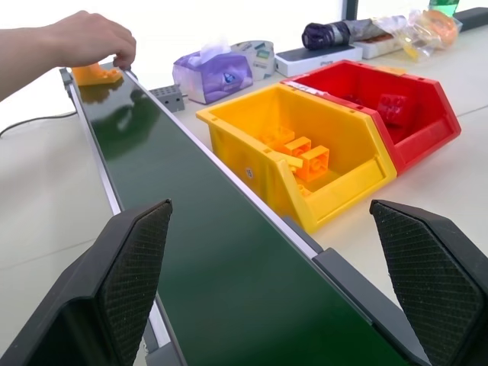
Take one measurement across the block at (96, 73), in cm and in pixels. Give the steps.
Actual span ≈ 7.1 cm
Endpoints: (73, 76), (119, 71)
Apparent span = √((119 - 73)² + (76 - 71)²) = 46 px
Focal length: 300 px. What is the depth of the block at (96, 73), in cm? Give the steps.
Distance from the camera = focal length · actual span / apparent span = 300 · 7.1 / 46 = 46.3 cm
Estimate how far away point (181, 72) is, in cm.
54.5
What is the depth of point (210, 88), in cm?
53.0
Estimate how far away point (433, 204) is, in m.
0.280
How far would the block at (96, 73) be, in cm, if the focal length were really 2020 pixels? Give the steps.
Distance from the camera = focal length · actual span / apparent span = 2020 · 7.1 / 46 = 311.8 cm
